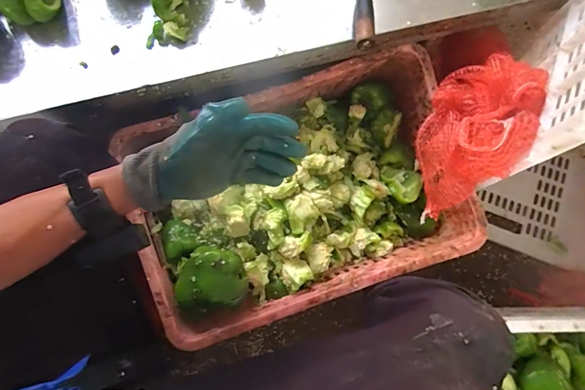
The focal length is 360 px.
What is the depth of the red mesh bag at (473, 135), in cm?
54.4
